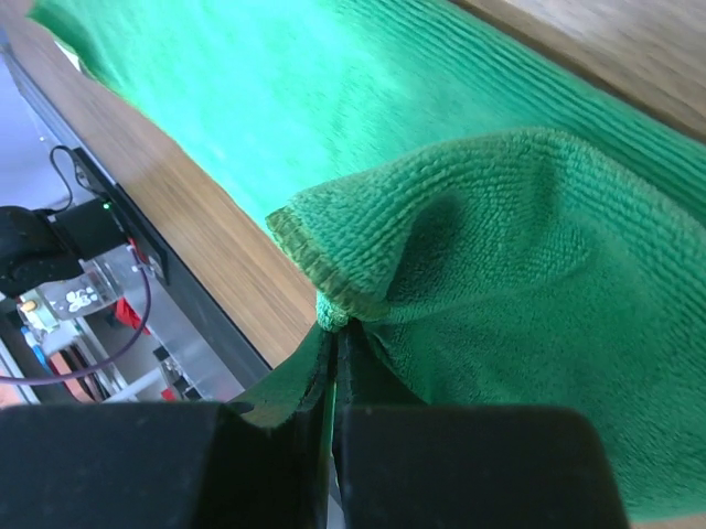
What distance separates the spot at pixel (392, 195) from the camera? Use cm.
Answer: In camera coordinates, the spot at pixel (392, 195) has a depth of 9.7 centimeters.
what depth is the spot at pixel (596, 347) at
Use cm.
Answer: Measured from the camera, the spot at pixel (596, 347) is 10.6 centimeters away.
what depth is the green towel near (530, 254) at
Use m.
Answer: The depth of the green towel near (530, 254) is 0.104 meters.
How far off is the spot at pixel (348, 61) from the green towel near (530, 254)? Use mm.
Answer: The green towel near (530, 254) and the spot at pixel (348, 61) sit about 80 millimeters from each other.
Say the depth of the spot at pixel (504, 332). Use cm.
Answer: From where the picture was taken, the spot at pixel (504, 332) is about 11.9 centimeters away.
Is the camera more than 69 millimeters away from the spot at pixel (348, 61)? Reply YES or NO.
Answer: YES.
